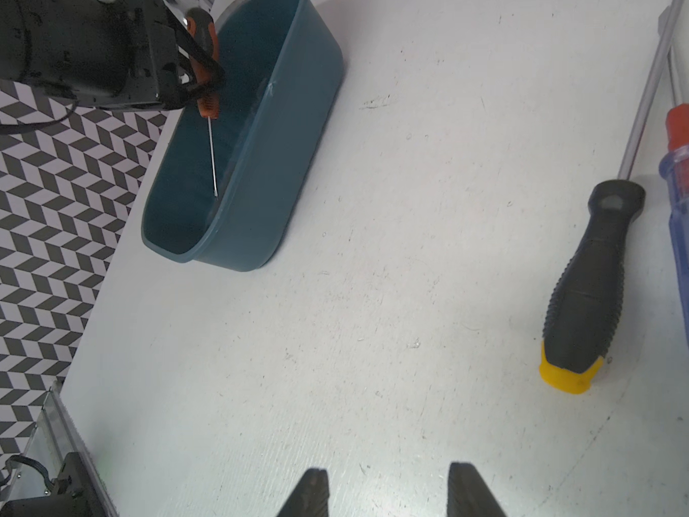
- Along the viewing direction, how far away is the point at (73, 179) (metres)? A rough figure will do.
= 0.55
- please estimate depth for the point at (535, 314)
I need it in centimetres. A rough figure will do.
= 16
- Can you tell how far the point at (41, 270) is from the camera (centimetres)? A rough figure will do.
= 54
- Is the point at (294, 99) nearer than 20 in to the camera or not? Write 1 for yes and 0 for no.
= 1
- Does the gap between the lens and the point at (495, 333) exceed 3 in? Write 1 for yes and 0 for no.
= 1
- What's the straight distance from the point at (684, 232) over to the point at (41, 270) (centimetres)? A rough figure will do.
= 71
